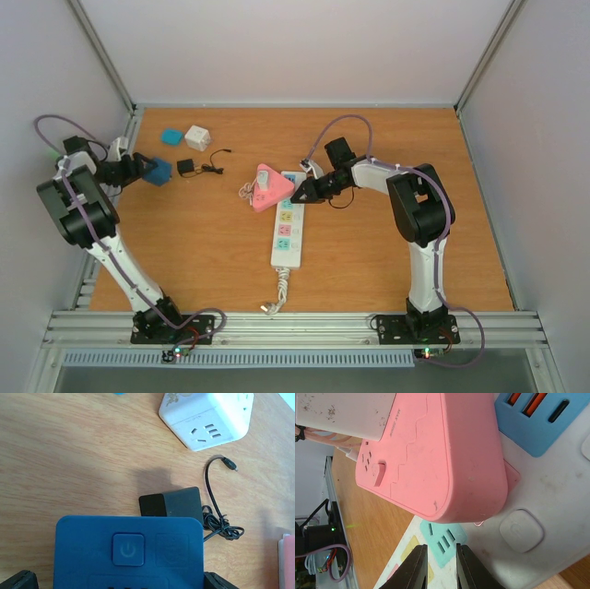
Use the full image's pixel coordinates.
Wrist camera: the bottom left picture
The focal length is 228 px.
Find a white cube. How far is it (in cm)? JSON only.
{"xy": [208, 404], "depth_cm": 17.1}
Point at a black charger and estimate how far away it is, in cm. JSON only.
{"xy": [171, 504], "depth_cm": 16.8}
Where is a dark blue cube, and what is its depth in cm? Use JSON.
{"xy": [127, 587], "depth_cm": 8.1}
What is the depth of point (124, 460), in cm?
17.5
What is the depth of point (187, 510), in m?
0.179
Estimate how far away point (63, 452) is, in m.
0.144
